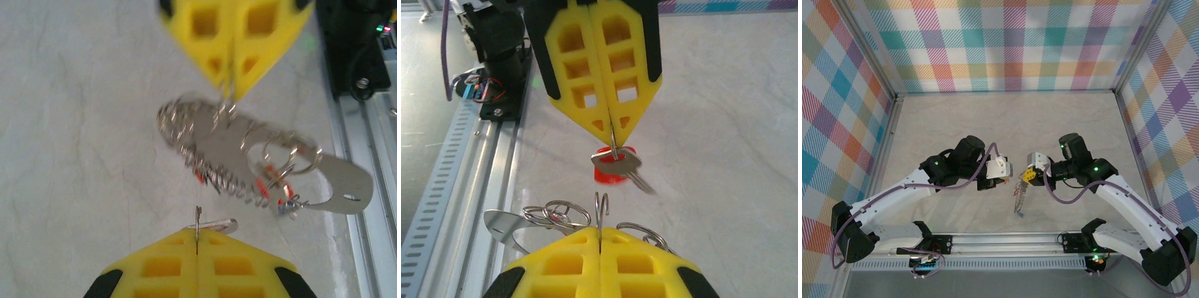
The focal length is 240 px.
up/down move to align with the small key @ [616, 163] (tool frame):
0.9 centimetres up
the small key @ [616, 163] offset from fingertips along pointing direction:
4.6 centimetres
